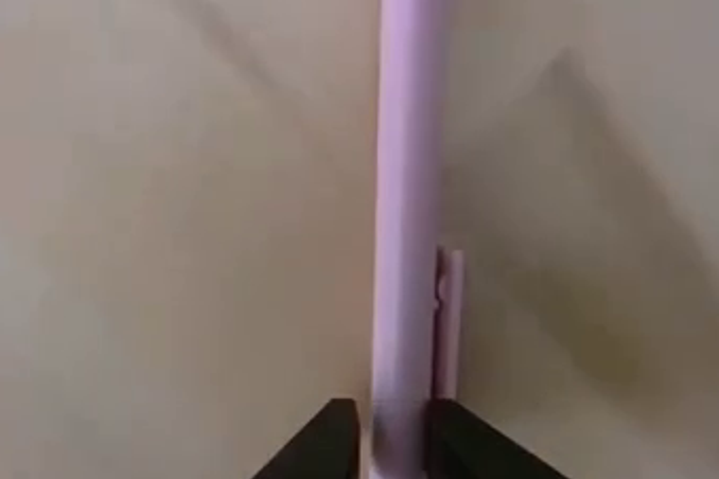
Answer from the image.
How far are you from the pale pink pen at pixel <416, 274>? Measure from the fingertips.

~2.7 cm

